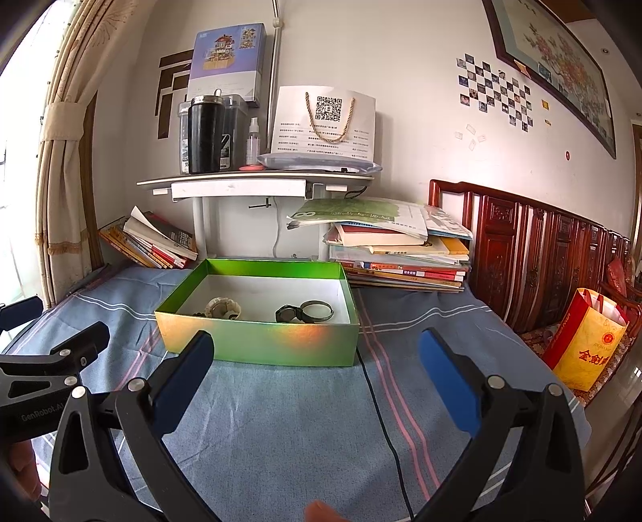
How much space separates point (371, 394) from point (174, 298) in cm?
30.9

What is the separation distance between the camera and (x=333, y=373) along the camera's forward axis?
0.979 feet

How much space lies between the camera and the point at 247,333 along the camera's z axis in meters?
0.282

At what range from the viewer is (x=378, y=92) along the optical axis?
1.876 feet

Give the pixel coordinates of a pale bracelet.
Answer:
[223, 309]

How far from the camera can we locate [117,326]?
31.4 cm

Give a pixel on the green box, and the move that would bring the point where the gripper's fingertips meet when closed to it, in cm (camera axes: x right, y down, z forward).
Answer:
[281,345], offset (-4.5, 6.8, 16.1)

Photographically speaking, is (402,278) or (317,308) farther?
(402,278)

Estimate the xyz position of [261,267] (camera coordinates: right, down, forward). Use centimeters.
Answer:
(-10.6, 1.2, 46.4)

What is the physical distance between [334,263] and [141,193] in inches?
25.66

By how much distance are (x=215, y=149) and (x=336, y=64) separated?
0.444 metres

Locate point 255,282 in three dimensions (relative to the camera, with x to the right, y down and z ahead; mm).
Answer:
(-122, 41, 475)

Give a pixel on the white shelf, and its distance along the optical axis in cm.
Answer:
(257, 181), 37.5 cm

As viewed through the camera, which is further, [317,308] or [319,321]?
[317,308]

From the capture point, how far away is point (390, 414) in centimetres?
23.3

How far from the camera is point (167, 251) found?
543 millimetres

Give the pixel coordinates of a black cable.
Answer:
(378,411)

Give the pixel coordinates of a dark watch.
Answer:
[303, 312]

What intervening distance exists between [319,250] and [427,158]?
16.90 inches

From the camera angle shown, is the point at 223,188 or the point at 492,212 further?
the point at 492,212

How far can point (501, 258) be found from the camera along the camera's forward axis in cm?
72.8

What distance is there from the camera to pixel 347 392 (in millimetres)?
268
